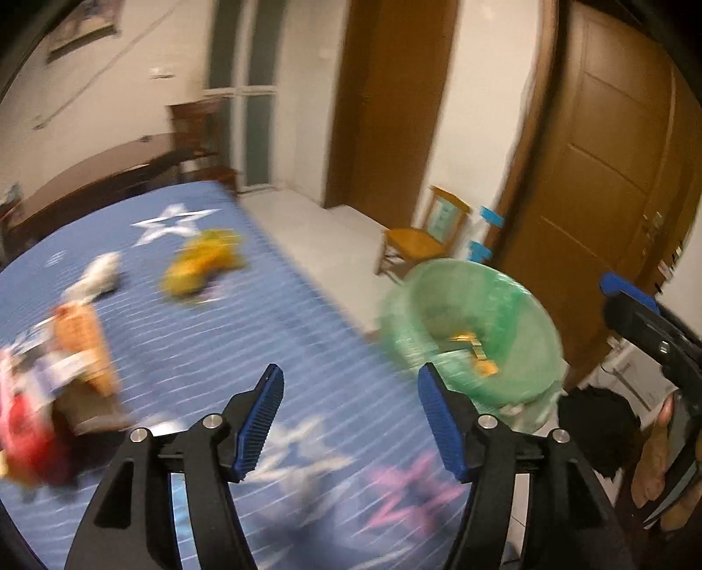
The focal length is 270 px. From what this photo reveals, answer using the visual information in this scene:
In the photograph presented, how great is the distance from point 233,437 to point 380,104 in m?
1.986

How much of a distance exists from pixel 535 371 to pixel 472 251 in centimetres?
104.1

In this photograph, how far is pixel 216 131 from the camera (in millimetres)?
1544

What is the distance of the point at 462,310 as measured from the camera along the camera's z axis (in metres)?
0.422

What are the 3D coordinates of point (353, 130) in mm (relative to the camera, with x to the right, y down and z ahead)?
(20, -1263, 1733)

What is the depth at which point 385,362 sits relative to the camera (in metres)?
0.228

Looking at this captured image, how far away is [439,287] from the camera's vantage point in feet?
1.264

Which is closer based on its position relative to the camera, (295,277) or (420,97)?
(295,277)

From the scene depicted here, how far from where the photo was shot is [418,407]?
0.199m

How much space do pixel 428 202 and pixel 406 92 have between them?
777mm

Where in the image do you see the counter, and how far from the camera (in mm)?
[272,333], 234 mm

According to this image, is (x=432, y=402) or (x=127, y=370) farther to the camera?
(x=127, y=370)

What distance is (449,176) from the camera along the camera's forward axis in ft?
3.902

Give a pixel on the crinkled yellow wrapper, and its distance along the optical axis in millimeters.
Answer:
(203,265), 252 millimeters

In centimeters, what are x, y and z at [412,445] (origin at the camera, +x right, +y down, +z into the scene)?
(4.5, 10.9, 17.5)

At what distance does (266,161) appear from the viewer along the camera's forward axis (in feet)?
7.036

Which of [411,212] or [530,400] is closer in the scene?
[530,400]

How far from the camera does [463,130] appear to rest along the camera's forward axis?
1.016 meters

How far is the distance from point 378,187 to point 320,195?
525 millimetres
